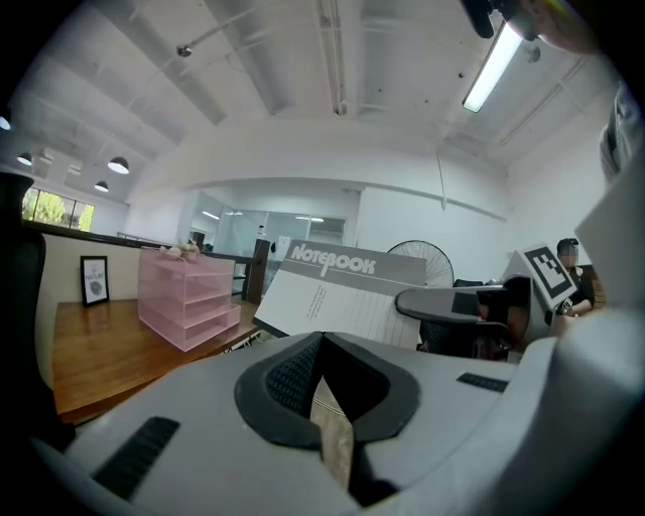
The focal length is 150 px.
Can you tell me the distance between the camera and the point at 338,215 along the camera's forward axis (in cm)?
376.7

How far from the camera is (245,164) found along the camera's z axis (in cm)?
201.9

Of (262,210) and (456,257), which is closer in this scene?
(456,257)

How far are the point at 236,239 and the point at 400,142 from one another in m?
4.413

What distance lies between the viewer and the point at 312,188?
3.829m

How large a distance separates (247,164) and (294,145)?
790mm

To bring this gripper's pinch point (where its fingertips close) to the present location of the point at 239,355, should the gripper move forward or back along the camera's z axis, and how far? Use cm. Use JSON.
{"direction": "back", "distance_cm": 4.5}

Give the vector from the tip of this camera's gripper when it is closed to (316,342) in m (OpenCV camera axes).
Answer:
(-0.012, 0.003, -0.018)

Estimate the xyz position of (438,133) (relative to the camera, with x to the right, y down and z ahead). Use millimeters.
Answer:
(1709, -1813, 1548)

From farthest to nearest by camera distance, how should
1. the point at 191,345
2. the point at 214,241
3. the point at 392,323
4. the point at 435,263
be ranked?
the point at 214,241, the point at 435,263, the point at 191,345, the point at 392,323

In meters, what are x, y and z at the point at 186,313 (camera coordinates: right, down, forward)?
(-0.424, 0.181, 0.364)

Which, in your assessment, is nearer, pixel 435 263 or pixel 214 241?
pixel 435 263

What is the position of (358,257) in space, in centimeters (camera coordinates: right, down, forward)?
(4.3, 0.2, 18.3)

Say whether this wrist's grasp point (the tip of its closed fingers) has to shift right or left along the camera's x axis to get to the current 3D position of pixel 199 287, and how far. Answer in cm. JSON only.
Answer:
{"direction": "left", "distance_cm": 40.1}

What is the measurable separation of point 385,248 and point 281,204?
318.5 cm

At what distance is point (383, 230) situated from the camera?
1.711 m

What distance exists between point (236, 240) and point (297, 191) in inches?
87.41

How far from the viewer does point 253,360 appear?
0.061m

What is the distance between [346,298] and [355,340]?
0.077 metres

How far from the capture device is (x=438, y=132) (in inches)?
60.65

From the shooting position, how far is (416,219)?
1.655 m

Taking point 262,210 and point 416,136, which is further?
point 262,210

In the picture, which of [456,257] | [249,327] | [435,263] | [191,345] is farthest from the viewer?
[456,257]

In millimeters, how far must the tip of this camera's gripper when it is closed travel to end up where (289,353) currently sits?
47

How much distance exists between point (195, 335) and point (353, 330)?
1.836 ft

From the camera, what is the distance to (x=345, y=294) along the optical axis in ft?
0.553

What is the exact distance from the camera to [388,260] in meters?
0.174
